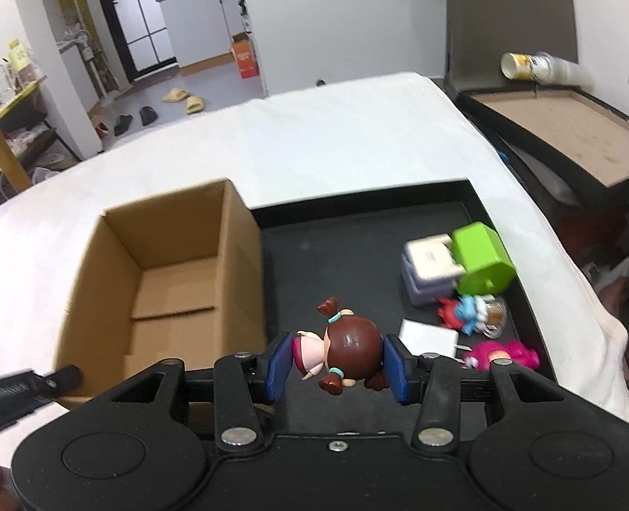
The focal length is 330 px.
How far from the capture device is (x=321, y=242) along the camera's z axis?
34.5 cm

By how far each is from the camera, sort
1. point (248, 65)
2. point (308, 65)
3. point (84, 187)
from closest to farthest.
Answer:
point (84, 187) → point (308, 65) → point (248, 65)

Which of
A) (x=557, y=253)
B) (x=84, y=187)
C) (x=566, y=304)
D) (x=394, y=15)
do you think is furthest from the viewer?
(x=394, y=15)

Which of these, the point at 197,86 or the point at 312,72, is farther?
the point at 197,86

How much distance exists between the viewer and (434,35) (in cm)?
129.3

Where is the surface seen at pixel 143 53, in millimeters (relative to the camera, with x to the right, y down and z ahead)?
(-1675, -1931, 2485)

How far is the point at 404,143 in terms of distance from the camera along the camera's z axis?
440 millimetres

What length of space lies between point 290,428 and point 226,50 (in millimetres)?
2762

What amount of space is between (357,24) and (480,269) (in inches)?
58.61

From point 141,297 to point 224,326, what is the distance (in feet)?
0.594

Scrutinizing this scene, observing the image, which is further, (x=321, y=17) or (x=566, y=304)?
(x=321, y=17)

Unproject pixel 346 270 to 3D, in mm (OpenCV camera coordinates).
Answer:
(31, 14, 319)

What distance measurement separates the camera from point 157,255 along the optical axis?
1.072 ft

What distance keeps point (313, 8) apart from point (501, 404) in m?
1.616

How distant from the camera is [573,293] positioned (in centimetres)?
24.8

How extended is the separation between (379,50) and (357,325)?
1.636 metres

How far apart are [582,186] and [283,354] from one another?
0.456 metres

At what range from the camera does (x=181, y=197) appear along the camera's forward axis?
11.09 inches

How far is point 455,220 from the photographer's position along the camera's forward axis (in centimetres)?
33.2

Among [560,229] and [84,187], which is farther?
[84,187]

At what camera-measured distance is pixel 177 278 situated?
0.328 meters

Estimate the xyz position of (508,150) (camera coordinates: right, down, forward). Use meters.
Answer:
(0.313, -0.173, 0.460)

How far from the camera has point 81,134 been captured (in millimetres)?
1484
